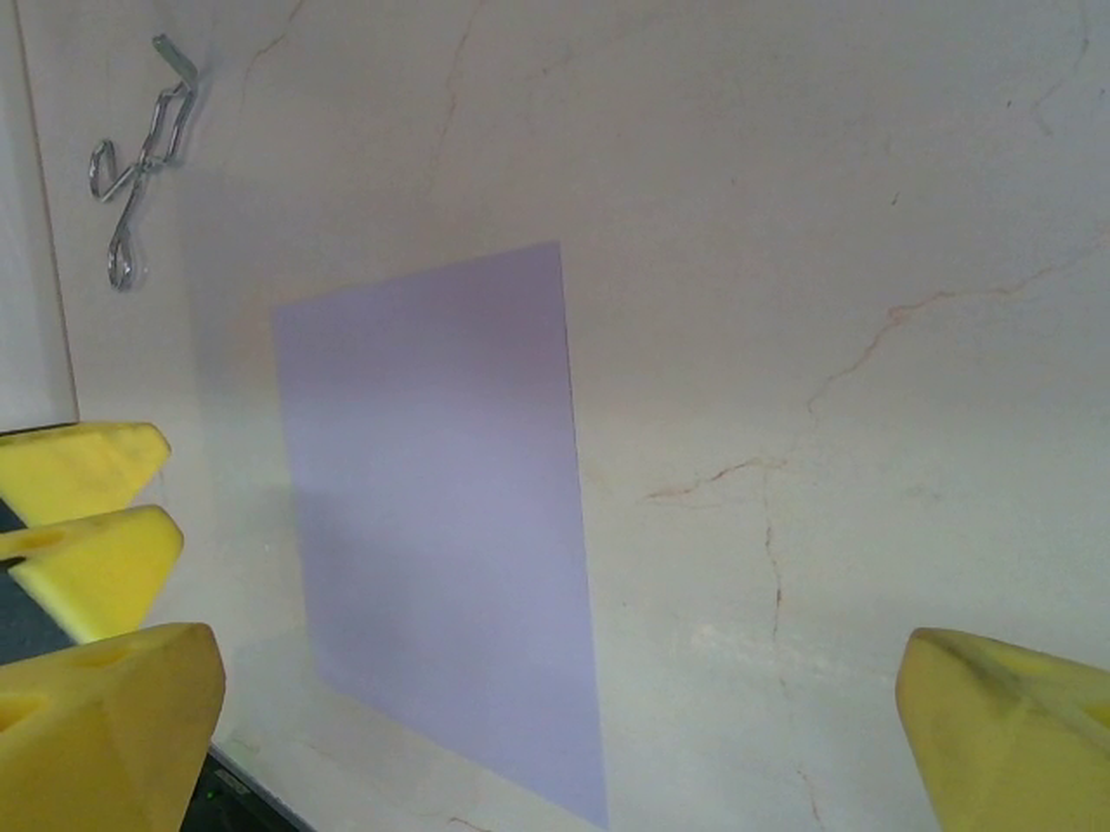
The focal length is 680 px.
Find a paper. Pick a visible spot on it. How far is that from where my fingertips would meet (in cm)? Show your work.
Where the fingertips would meet: at (561, 659), depth: about 9.4 cm
Paper: at (425, 382), depth: about 26.3 cm
Forward = object depth - fingertip depth = 26.3 - 9.4 = 16.9 cm
Right of the fingertips: about -5.0 cm
Down from the fingertips: about -4.7 cm
Total distance = sqrt(forward^2 + right^2 + down^2) = sqrt(16.9^2 + (-5.0)^2 + (-4.7)^2) = 18.2 cm
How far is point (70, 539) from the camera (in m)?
0.165
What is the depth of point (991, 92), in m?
0.131
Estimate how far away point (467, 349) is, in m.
0.244
